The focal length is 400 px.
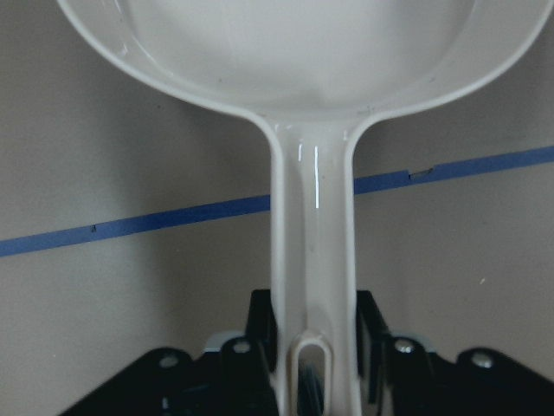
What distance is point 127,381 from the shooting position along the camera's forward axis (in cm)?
9.8

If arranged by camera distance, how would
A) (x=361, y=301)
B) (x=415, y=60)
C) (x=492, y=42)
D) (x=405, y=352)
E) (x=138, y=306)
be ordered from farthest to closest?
1. (x=138, y=306)
2. (x=415, y=60)
3. (x=492, y=42)
4. (x=361, y=301)
5. (x=405, y=352)

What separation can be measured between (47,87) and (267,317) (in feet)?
0.621

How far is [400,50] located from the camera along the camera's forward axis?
0.726ft

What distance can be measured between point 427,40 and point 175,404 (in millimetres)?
213

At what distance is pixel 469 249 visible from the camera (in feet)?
0.836

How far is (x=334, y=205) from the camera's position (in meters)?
0.155

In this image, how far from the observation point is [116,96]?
230 mm

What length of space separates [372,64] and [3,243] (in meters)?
0.239

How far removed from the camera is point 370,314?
0.436 feet

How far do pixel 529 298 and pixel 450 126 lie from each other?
0.414ft

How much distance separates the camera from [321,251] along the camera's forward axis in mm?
155

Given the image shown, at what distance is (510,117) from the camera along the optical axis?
24.4 centimetres

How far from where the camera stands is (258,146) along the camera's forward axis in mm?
235

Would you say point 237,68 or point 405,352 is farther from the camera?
point 237,68

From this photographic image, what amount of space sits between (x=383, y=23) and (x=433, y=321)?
0.185m

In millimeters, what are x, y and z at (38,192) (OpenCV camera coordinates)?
(-143, -8, 235)

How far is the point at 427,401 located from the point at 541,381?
0.029 m

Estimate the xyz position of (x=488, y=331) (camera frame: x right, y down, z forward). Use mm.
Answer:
(137, 82, 264)

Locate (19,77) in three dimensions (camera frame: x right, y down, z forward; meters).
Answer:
(-0.146, -0.072, 0.223)

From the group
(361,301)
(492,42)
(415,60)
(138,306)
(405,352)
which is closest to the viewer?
(405,352)

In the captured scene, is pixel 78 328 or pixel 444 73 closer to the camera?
pixel 444 73

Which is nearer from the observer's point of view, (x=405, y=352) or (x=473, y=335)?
(x=405, y=352)
